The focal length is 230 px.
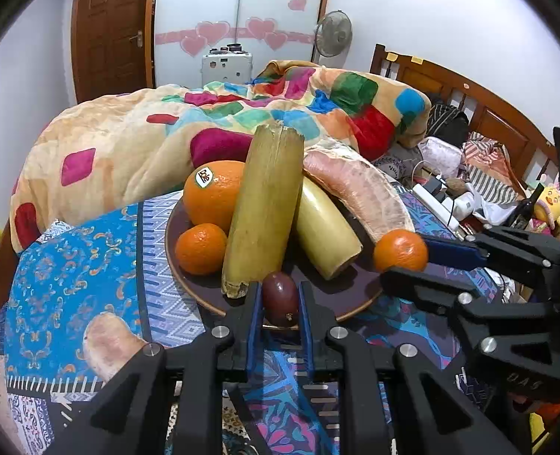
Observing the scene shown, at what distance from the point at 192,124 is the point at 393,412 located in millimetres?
456

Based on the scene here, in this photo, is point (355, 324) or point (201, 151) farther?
point (201, 151)

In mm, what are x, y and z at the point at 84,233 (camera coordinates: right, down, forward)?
(-210, 5, 179)

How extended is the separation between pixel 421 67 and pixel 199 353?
161.0 centimetres

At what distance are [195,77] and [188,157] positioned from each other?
169.7 cm

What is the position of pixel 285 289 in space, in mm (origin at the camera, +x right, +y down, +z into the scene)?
(3, 32, 115)

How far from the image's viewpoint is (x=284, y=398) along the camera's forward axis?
0.345ft

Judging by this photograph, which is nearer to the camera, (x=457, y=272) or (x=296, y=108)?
(x=457, y=272)

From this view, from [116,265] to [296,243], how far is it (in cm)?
16.1

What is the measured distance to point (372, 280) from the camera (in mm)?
151

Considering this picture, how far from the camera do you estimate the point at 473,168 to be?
2.188 ft

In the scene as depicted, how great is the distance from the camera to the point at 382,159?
0.597m

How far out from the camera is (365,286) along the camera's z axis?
147mm

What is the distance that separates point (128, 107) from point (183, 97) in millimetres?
215

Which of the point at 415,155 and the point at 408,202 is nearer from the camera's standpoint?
the point at 408,202

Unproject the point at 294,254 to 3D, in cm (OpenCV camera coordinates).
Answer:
(1.1, 2.2, 17.9)

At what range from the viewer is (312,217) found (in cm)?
15.2

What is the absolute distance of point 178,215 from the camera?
0.607ft

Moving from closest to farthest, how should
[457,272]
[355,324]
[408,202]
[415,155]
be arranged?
[355,324] < [457,272] < [408,202] < [415,155]

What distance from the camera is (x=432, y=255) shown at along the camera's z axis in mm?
121

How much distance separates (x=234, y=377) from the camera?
6.3cm

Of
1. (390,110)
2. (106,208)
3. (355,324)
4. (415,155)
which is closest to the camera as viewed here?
(355,324)

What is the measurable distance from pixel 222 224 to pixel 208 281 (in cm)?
4.1
